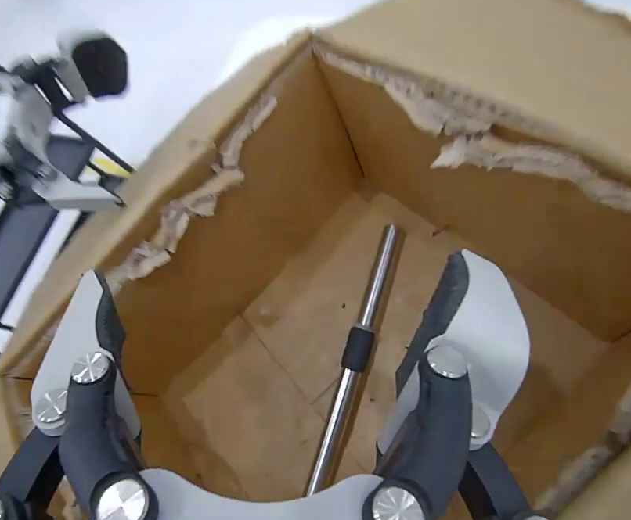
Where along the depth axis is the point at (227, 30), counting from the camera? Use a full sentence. The depth of the point at (227, 30) is 168.4 centimetres.
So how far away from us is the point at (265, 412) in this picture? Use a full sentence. The scene depth at the point at (265, 412) is 31.3 centimetres.
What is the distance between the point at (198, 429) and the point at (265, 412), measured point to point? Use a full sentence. Going straight from the point at (198, 429) to the point at (265, 412) covers 6.9 centimetres.
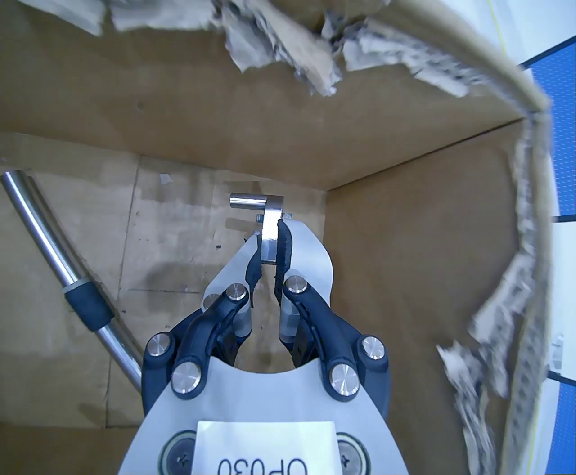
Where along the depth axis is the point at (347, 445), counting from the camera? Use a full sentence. The depth of the point at (347, 445) is 4.8 centimetres.
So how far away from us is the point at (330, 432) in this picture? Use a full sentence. The scene depth at the point at (330, 432) is 4.8 centimetres.
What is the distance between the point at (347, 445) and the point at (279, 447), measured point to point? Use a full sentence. Going straight from the point at (347, 445) to the point at (279, 447) covers 1.7 centimetres.
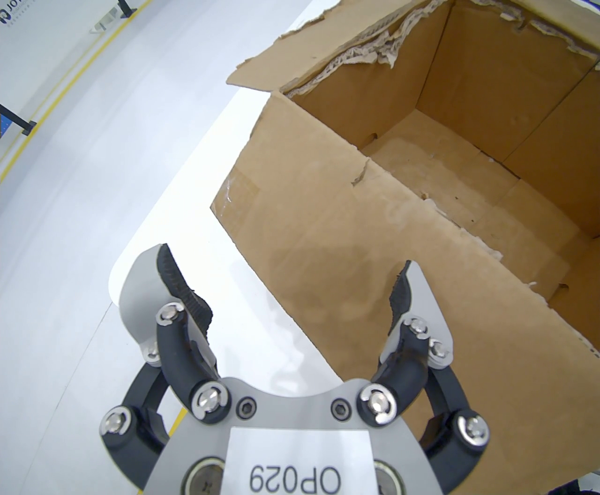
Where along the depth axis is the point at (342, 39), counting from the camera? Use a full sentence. The depth of the point at (342, 39) is 18.4 centimetres.
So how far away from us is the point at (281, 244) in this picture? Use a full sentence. The scene depth at the point at (281, 244) is 15.1 centimetres.
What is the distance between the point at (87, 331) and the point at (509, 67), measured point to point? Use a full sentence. Going straight from the point at (87, 331) to the point at (509, 67) covers 156.1 centimetres.
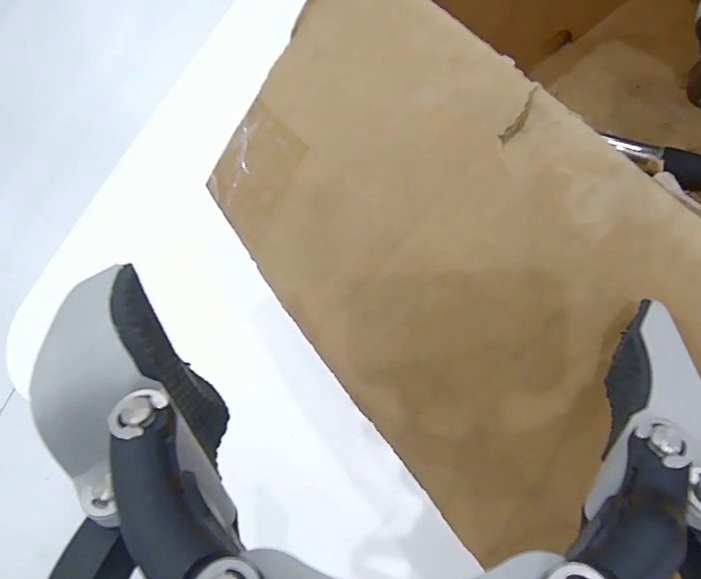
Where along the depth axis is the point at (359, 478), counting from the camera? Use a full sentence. The depth of the point at (359, 478) is 26.0 centimetres.
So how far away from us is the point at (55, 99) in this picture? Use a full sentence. The scene depth at the point at (55, 99) is 136.8 centimetres.
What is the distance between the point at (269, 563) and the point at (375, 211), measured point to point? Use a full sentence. Going straight from the point at (269, 563) to the point at (375, 211) covers 10.0 centimetres.
